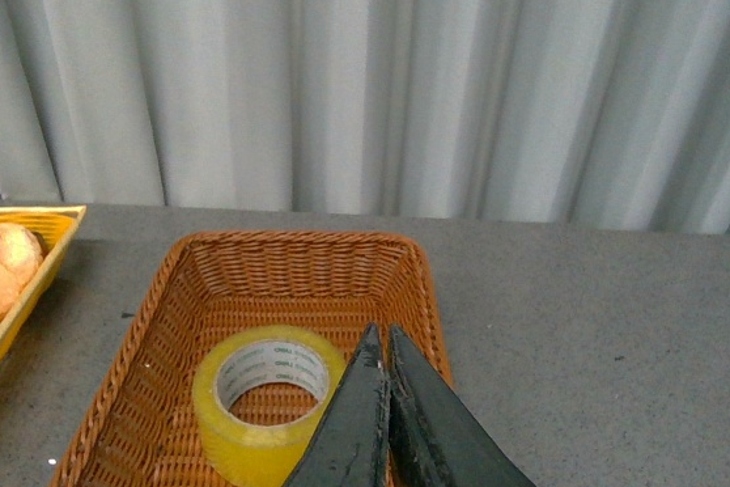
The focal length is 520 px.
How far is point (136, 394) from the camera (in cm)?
37.8
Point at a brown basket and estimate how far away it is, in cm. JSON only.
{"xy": [132, 468], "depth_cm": 35.2}
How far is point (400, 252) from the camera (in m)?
0.500
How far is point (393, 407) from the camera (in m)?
0.081
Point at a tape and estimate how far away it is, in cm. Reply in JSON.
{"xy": [254, 456], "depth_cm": 32.5}
